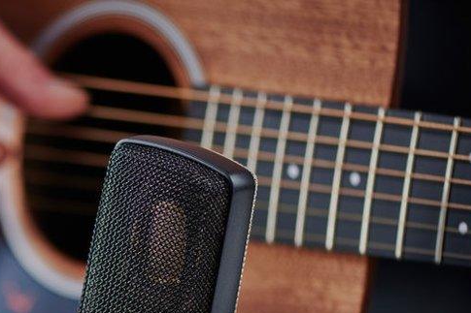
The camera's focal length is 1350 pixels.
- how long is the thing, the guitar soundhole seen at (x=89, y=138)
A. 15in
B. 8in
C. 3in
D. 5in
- D
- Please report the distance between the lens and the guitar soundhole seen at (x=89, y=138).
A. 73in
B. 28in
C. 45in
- B
